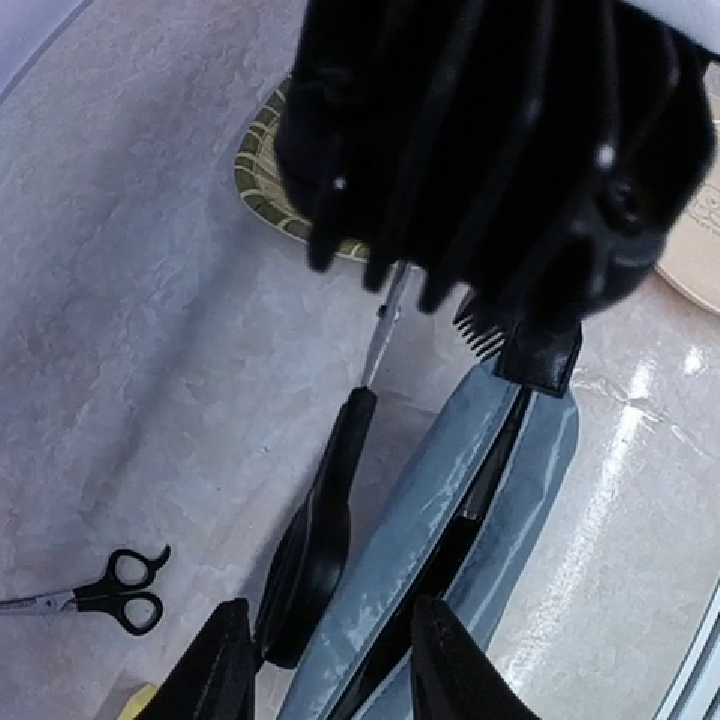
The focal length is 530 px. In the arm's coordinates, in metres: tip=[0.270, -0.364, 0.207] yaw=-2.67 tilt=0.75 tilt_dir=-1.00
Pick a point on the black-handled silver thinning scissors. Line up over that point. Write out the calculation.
Black-handled silver thinning scissors: at (120, 596)
Going straight down, the gripper lands at: (357, 565)
Offset right in the image ≈ -0.148 m
Offset up in the image ≈ -0.032 m
Image right, in the arm's axes = (cos(yaw), sin(yaw)) = (cos(-2.67), sin(-2.67)) = (-0.891, -0.454)
Image up, in the arm's axes = (-sin(yaw), cos(yaw)) = (0.454, -0.891)
Move = offset right × image right + offset up × image up = -0.148 × (-0.891, -0.454) + (-0.032) × (0.454, -0.891) = (0.117, 0.096) m
Goal = tip + move = (0.270, -0.364) + (0.117, 0.096) = (0.387, -0.268) m
Length of the move = √(0.117² + 0.096²) = 0.151 m
Lined up before the move (within 0.02 m)? 0.151 ≥ 0.02, so no
